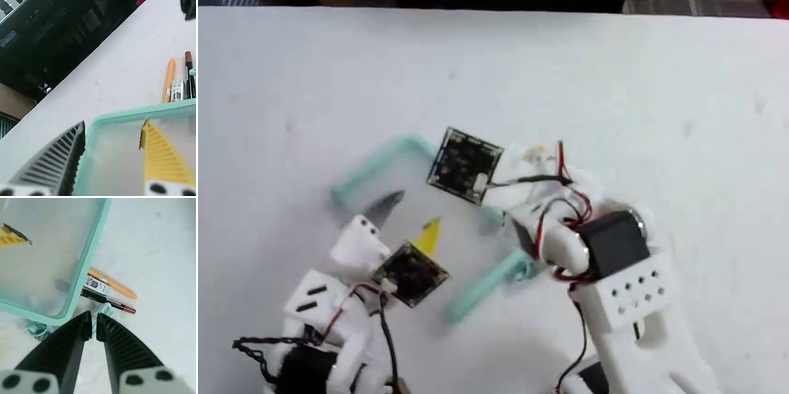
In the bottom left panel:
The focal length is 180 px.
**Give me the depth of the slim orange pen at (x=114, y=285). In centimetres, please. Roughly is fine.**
30 centimetres

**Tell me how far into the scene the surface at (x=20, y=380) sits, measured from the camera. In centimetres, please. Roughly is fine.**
8 centimetres

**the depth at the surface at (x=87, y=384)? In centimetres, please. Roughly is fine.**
28 centimetres

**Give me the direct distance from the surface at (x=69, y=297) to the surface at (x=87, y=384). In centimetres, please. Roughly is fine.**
14 centimetres

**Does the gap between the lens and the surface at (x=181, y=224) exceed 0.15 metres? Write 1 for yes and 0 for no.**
1

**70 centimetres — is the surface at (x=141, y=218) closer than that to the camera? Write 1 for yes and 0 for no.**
1

